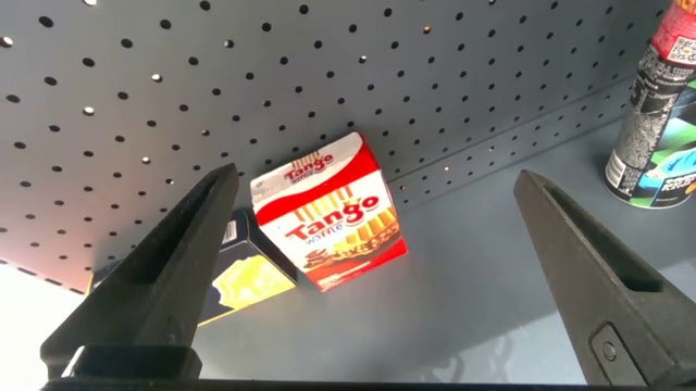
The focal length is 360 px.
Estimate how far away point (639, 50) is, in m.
0.31
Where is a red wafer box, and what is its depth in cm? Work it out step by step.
Position in the image: (324, 211)
Endpoints: (274, 242), (387, 189)
Apparent span = sqrt((387 - 274)^2 + (242 - 189)^2) = 125 px
Actual span: about 9.8 cm
Distance = focal length * actual span / apparent span = 360 * 9.8 / 125 = 28.2 cm
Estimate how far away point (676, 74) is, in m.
0.23
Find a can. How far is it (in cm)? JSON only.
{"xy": [650, 166], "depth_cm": 28.6}
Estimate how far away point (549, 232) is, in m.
0.11
